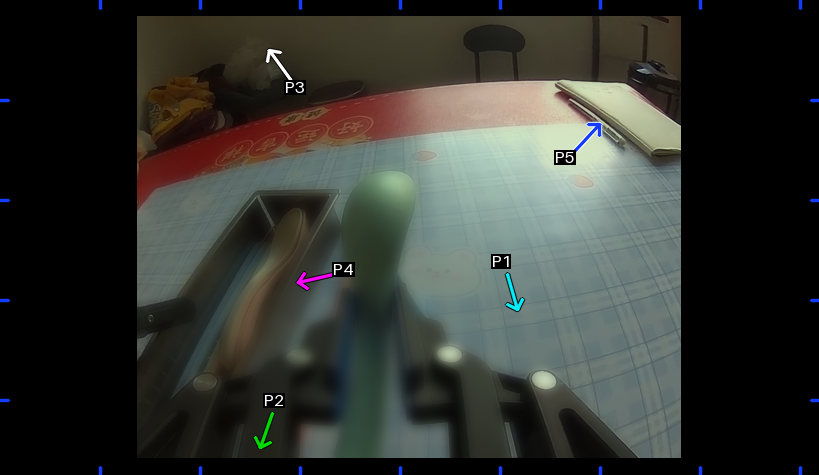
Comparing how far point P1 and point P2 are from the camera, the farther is point P1.
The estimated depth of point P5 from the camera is 36 cm.
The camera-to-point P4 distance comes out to 20 cm.
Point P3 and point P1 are 119 cm apart.
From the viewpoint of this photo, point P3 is 91 cm away.
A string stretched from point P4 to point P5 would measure 43 cm.
